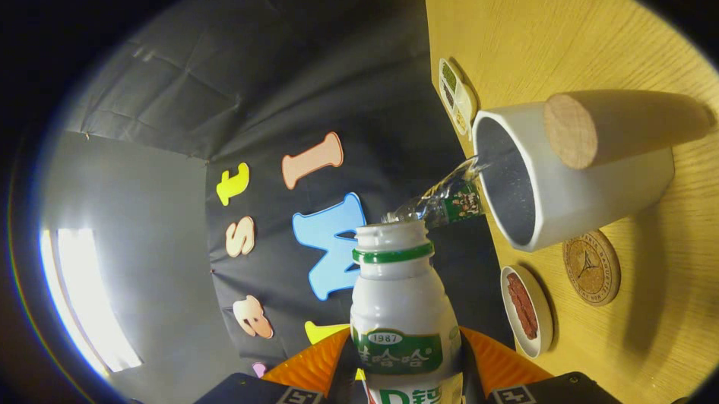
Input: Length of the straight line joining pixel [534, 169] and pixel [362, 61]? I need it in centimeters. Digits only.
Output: 90.8
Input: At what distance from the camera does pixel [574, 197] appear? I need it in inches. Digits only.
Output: 2.5
